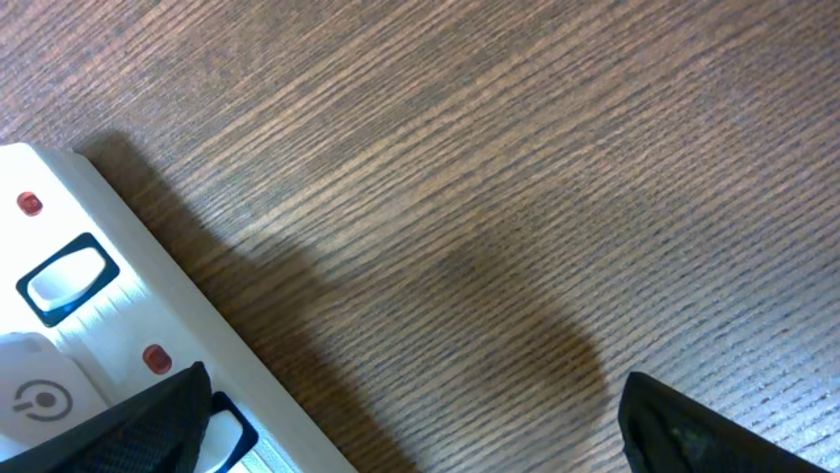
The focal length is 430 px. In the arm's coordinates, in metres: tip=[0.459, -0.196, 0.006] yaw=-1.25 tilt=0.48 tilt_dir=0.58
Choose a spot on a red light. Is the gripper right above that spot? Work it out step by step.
Red light: at (30, 204)
Going straight down, the gripper lands at: (424, 371)
Gap right in the image ≈ -0.096 m
Gap up in the image ≈ 0.043 m
Image right, in the arm's axes = (cos(yaw), sin(yaw)) = (cos(-1.25), sin(-1.25)) = (0.315, -0.949)
Image up, in the arm's axes = (-sin(yaw), cos(yaw)) = (0.949, 0.315)
Move = gap right * image right + gap up * image up = -0.096 * (0.315, -0.949) + 0.043 * (0.949, 0.315) = (0.011, 0.105) m
Target = tip + move = (0.459, -0.196) + (0.011, 0.105) = (0.470, -0.091) m
Length of the move = sqrt(0.011^2 + 0.105^2) = 0.106 m
Lined up (within 0.02 m)? 0.106 >= 0.02, so no
